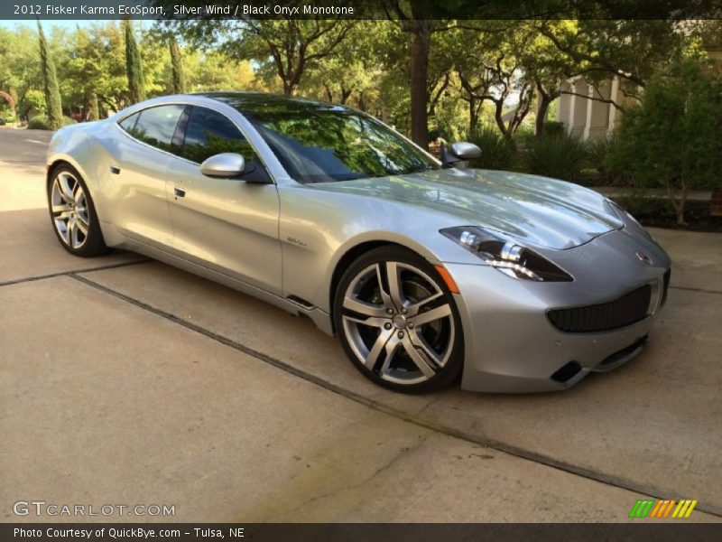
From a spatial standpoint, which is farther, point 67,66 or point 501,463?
point 67,66

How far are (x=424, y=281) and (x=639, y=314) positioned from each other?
111cm

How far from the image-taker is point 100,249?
5082 mm

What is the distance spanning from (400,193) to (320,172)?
0.61 metres

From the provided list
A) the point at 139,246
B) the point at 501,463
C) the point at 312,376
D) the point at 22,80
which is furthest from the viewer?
the point at 22,80

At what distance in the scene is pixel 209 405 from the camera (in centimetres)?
288

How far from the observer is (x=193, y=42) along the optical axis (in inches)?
780

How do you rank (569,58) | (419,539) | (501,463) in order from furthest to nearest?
1. (569,58)
2. (501,463)
3. (419,539)

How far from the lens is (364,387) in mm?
3111

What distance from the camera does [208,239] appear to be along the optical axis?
3.89 meters

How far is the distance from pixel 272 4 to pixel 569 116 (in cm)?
2612

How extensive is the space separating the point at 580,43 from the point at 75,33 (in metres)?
38.3

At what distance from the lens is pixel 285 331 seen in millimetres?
3797

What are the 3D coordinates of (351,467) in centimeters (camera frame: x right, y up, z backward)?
(-4, -81, -243)

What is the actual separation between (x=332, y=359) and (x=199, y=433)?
0.99 m

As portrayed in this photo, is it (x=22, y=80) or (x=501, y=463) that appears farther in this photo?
(x=22, y=80)

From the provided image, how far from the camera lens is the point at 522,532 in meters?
2.05

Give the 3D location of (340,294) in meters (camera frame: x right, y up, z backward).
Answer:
(-0.11, -0.13, -3.15)

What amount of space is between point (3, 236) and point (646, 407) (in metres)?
5.91

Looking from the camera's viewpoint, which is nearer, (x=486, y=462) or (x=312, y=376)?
(x=486, y=462)

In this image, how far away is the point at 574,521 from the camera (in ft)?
6.91

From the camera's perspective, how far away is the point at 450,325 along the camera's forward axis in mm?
2787

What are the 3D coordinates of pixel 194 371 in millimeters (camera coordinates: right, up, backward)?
(-906, -547, -3215)
